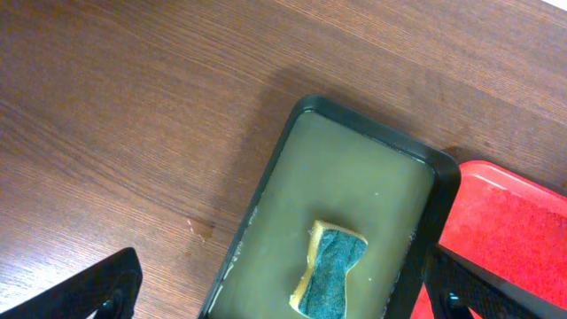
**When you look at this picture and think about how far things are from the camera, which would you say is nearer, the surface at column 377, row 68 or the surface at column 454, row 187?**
The surface at column 454, row 187 is the nearer one.

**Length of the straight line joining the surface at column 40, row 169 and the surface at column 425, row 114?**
About 433 mm.

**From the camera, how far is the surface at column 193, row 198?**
Depth: 311 mm.

